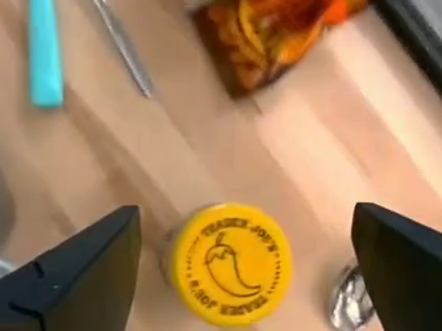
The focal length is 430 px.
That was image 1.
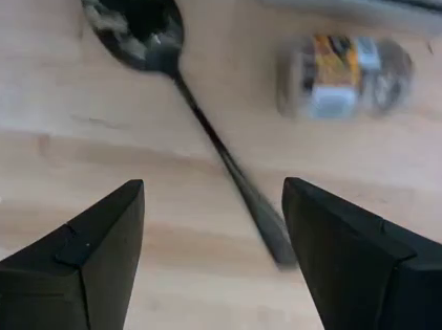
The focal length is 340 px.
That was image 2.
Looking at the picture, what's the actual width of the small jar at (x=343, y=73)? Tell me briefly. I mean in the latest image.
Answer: About 3.8 cm.
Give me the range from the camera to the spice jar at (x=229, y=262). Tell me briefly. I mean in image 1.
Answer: 16.6 cm or so.
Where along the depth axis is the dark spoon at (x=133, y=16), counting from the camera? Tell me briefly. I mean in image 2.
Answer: Close to 16.9 cm.
